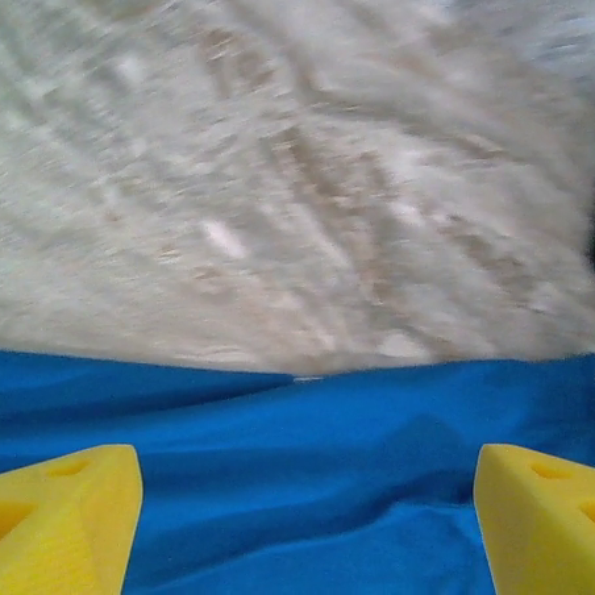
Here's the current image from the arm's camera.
The gap from the gripper tips to the royal-blue cloth t-shirt seen at (307, 444) is around 23.4 cm.
